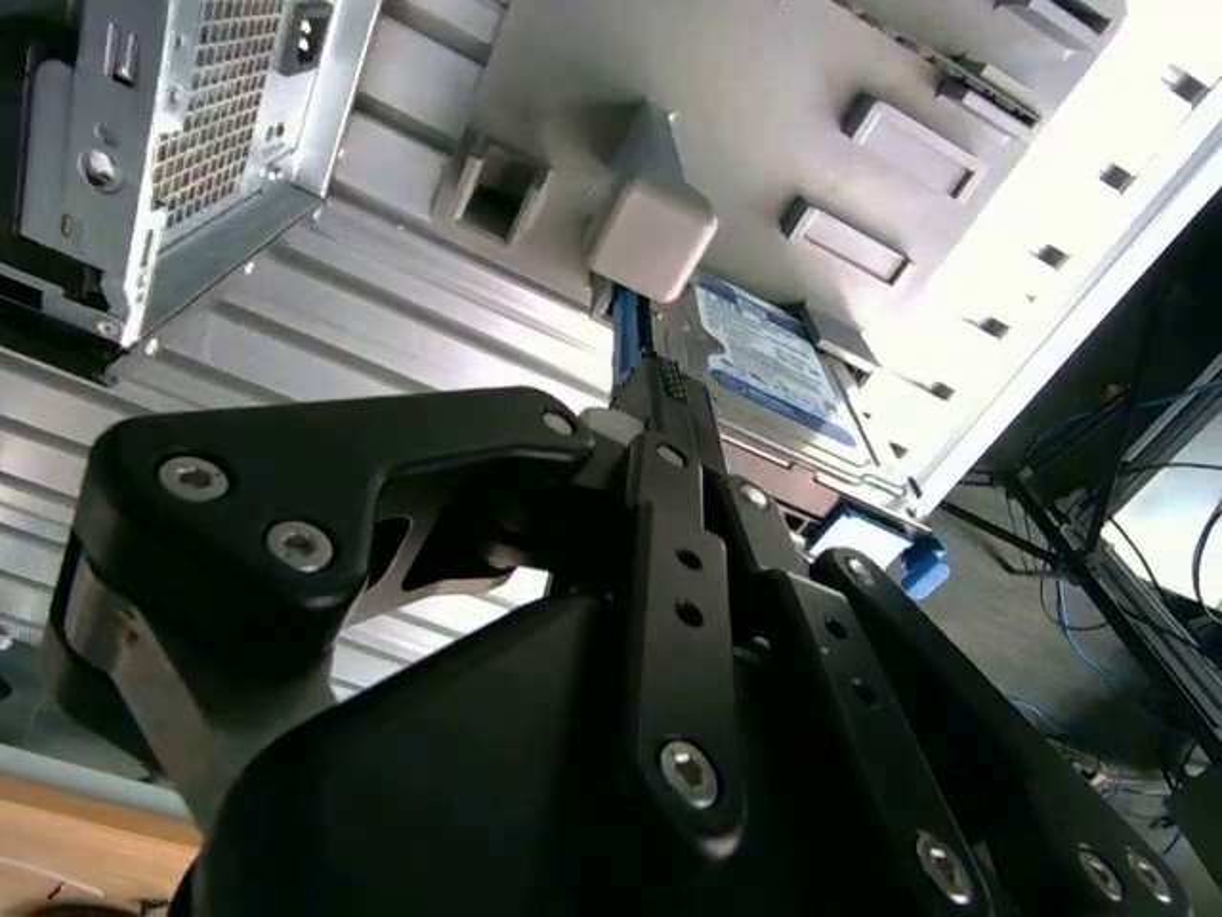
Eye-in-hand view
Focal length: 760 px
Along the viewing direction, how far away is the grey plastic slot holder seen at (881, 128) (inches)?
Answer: Its depth is about 12.0 in.
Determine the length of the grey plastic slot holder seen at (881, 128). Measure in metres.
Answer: Best guess, 0.062 m.
